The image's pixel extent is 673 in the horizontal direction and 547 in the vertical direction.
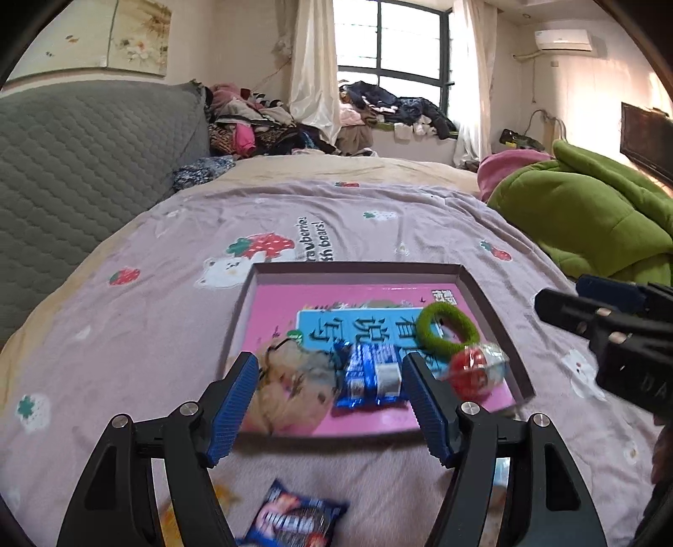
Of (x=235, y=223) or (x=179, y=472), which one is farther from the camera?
(x=235, y=223)

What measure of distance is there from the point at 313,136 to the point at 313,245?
1802 millimetres

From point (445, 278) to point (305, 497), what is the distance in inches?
12.88

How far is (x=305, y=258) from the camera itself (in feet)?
1.341

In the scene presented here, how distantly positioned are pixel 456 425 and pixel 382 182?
914 mm

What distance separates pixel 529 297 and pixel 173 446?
1.515 ft

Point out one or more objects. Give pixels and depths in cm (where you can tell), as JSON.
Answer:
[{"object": "blue snack packet", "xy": [372, 373], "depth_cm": 21.7}, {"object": "pink-grey printed bedcover", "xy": [295, 219], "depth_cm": 52.7}, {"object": "red-and-white wrapped egg", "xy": [475, 373], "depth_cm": 19.4}, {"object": "green fuzzy hair ring", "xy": [448, 330]}, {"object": "beige crumpled scrunchie", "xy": [290, 387], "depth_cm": 19.1}, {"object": "shallow cardboard box", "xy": [358, 267], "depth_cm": 35.0}]

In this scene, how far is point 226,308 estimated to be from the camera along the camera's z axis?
31.4cm

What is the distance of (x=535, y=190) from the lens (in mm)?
478

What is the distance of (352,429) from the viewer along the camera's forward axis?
0.652 feet

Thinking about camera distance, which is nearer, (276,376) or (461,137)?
(276,376)

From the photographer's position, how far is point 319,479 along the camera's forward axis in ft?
0.537

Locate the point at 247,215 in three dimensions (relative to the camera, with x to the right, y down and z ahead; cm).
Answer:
(-18.8, -16.2, 54.2)

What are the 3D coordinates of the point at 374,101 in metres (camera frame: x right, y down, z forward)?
(0.458, -2.016, 2.250)

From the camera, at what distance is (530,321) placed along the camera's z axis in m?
0.295

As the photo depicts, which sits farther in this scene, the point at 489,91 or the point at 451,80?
the point at 451,80

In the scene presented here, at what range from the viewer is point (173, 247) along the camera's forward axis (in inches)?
17.06

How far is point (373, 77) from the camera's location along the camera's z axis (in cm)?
235.3
